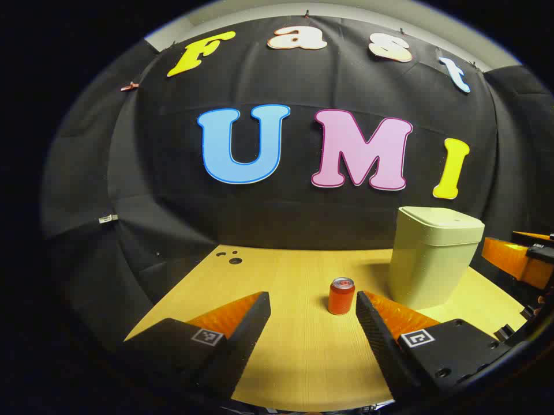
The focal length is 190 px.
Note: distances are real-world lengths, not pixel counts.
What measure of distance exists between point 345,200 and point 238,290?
508 mm

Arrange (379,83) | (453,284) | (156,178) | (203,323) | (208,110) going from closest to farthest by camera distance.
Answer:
(203,323), (453,284), (379,83), (208,110), (156,178)

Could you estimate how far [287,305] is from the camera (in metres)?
0.443

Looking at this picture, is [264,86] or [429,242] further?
[264,86]

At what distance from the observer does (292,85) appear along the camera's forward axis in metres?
0.515

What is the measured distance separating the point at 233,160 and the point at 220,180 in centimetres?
10.0

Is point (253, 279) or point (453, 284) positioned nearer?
point (453, 284)

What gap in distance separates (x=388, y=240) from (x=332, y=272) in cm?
29.6

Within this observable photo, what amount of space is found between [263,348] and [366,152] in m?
0.711

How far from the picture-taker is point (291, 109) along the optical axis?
21.74 inches

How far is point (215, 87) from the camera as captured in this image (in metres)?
0.547

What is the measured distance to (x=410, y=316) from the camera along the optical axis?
0.255 feet

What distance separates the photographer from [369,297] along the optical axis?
4.62 inches

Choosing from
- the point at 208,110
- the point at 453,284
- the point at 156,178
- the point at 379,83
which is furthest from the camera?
the point at 156,178

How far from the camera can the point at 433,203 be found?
0.547 metres

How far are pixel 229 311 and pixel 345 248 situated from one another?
703 mm

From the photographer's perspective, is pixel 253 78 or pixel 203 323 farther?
pixel 253 78

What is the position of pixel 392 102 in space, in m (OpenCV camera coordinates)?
(0.382, -0.440, 0.463)

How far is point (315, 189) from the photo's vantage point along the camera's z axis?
0.645 meters

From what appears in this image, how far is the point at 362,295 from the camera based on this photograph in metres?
0.123

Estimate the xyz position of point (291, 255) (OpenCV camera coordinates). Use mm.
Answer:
(57, 223, 740)

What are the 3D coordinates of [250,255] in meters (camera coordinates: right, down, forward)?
(-0.117, 0.225, 0.746)

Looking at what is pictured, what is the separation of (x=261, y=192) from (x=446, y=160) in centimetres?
75.3
